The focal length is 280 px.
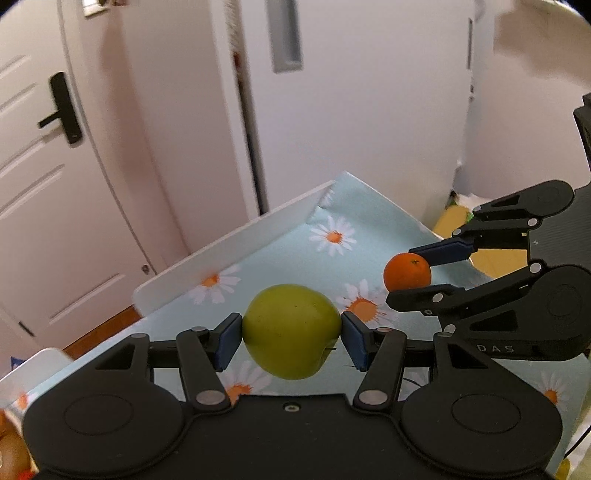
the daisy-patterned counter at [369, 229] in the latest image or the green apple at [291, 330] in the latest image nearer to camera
the green apple
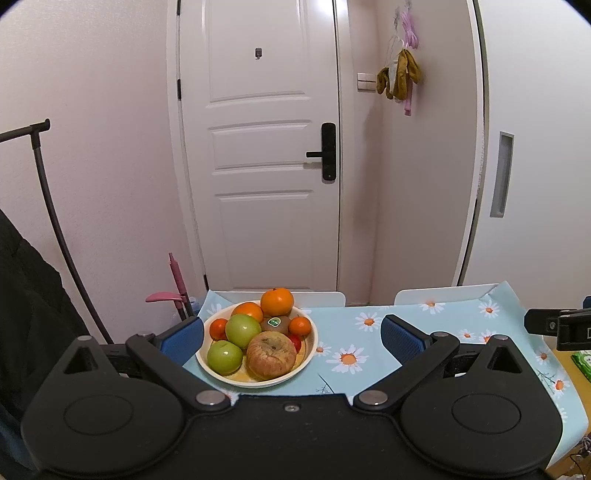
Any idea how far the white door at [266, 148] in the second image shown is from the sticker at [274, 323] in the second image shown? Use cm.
around 101.0 centimeters
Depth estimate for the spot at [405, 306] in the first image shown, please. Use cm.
around 17.3 centimeters
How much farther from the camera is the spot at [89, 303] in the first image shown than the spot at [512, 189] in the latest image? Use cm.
54.9 centimeters
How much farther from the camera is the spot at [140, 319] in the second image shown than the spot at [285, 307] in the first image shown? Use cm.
84.0 centimeters
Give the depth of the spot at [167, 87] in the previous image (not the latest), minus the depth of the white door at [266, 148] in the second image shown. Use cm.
-84.1 centimeters
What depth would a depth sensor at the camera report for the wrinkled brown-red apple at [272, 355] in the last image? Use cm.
around 35.9 centimeters
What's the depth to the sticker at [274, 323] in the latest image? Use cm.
around 44.8 centimeters
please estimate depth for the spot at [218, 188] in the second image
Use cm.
around 133.3 centimeters
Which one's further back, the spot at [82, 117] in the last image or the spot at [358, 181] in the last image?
the spot at [358, 181] in the last image
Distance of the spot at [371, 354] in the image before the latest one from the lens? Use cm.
around 9.7 centimeters
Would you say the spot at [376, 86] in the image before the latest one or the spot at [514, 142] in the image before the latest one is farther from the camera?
the spot at [514, 142] in the image before the latest one
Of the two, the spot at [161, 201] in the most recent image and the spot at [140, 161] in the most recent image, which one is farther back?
the spot at [161, 201] in the most recent image
